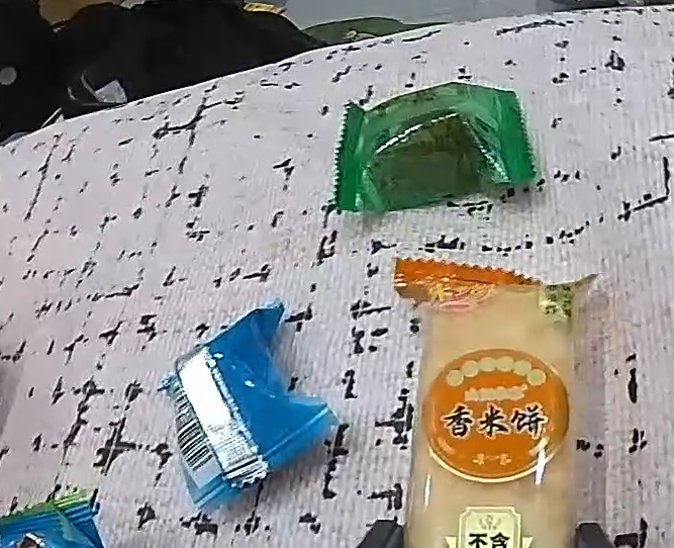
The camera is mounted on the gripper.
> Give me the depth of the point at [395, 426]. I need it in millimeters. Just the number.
192
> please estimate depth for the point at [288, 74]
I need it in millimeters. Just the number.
336
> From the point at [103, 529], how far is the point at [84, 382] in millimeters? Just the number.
60
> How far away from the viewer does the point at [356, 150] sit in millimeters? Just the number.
241
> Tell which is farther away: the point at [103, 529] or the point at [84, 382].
point at [84, 382]
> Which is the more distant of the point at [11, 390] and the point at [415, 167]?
point at [11, 390]
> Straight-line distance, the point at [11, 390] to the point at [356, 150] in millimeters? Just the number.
166
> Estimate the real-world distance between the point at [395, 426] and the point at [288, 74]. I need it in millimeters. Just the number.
198
